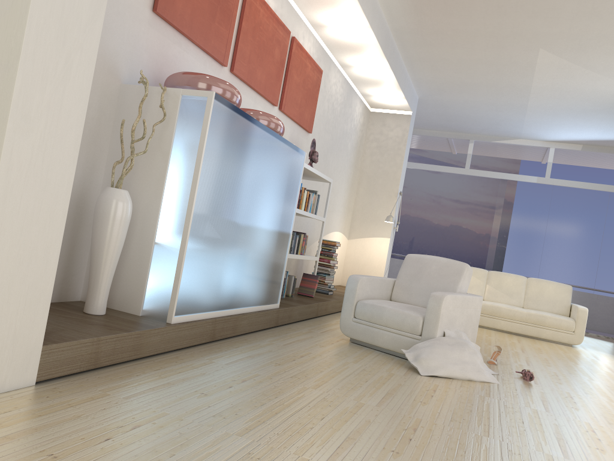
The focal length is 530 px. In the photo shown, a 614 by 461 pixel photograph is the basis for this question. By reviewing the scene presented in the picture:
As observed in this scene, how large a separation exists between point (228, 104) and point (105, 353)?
65.1 inches

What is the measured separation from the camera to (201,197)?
126 inches

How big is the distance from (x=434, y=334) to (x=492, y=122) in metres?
6.92

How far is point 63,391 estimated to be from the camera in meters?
2.18

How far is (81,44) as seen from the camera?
2.13 m

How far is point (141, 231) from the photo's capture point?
3.24 metres

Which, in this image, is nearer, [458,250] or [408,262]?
[408,262]

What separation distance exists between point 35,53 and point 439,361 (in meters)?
3.12

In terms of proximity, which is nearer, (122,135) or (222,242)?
(122,135)

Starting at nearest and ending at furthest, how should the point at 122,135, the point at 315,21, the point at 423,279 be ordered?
the point at 122,135, the point at 423,279, the point at 315,21

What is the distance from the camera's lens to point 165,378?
8.52 ft

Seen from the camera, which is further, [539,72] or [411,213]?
[411,213]

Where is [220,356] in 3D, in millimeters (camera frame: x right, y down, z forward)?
(-525, 765, 3224)

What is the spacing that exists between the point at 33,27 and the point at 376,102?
7.25 metres

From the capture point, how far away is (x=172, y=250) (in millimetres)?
3164

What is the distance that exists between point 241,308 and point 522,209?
8248mm

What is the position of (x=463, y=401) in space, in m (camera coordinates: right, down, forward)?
(0.93, 1.02, 3.18)

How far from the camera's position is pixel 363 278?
15.1 ft

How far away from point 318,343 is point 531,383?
5.52 ft

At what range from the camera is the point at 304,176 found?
20.1 ft

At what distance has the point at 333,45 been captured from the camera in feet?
21.7

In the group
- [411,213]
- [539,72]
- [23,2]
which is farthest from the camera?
[411,213]

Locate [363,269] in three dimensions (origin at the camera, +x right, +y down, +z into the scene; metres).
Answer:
(0.94, 0.66, 8.94)
